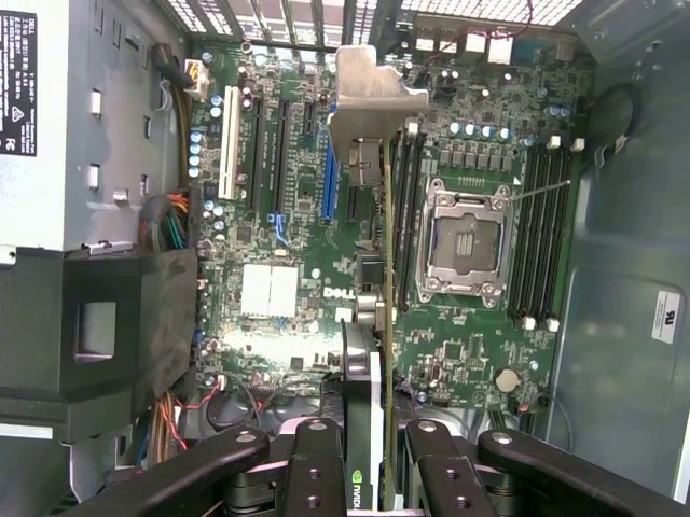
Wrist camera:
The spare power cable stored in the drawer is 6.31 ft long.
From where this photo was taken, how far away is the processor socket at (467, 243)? Approx. 352 mm
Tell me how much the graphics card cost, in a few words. Can't tell from the photo.
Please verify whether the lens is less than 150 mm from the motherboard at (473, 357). Nope
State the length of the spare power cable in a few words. 6.31 ft
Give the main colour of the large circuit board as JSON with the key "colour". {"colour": "green"}
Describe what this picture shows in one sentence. A black gripper holds a graphics card upright over the motherboard inside an open computer case.
